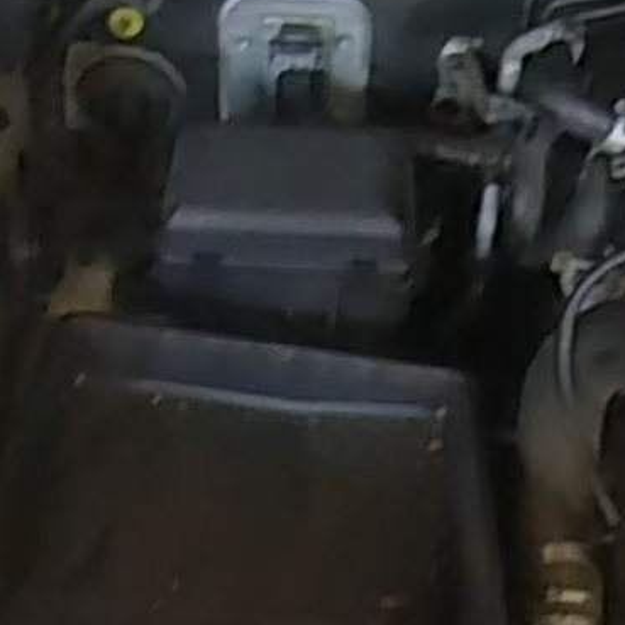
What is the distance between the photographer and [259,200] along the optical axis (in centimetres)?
85.6

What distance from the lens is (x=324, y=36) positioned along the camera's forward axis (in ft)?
3.370

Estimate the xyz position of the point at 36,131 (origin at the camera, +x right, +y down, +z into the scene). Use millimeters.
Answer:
(-234, -154, 1039)

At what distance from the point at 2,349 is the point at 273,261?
0.662ft

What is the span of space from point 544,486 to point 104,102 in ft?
1.778

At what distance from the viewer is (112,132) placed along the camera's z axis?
3.557 ft

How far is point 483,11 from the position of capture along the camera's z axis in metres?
0.987

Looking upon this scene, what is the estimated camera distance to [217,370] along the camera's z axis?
0.873 metres

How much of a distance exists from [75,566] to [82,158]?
1.272ft

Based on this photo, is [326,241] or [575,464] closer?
[575,464]

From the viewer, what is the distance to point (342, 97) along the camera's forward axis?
1.101 m

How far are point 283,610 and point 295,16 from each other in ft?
1.634

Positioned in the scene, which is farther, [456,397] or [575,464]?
[456,397]

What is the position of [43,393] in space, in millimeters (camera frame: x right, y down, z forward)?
(-192, 58, 864)

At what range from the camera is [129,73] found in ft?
3.563

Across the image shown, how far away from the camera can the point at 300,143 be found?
86.2cm

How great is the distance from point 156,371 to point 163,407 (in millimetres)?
37

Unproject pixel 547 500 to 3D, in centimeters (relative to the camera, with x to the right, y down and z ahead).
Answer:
(15.5, 12.4, 80.2)

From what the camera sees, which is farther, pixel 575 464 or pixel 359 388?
pixel 359 388

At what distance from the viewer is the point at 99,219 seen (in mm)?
999

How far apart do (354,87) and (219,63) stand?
121 millimetres
